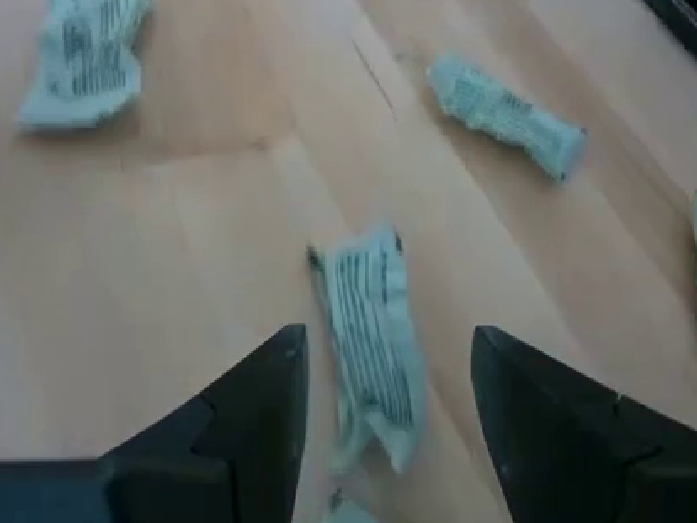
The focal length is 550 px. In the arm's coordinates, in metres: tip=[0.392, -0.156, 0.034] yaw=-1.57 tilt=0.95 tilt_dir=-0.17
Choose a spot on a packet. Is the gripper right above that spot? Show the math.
Packet: at (369, 343)
Spot straight below the gripper: (375, 373)
Error right in the image ≈ -0.001 m
Error up in the image ≈ 0.007 m
Image right, in the arm's axes = (cos(yaw), sin(yaw)) = (cos(-1.57), sin(-1.57)) = (0.001, -1.000)
Image up, in the arm's axes = (-sin(yaw), cos(yaw)) = (1.000, 0.001)
Move = error right × image right + error up × image up = -0.001 × (0.001, -1.000) + 0.007 × (1.000, 0.001) = (0.007, 0.001) m
Target = tip + move = (0.392, -0.156) + (0.007, 0.001) = (0.399, -0.155) m
Length of the move = √(0.007² + 0.001²) = 0.007 m
Lined up (within 0.02 m)? 0.007 < 0.02, so yes
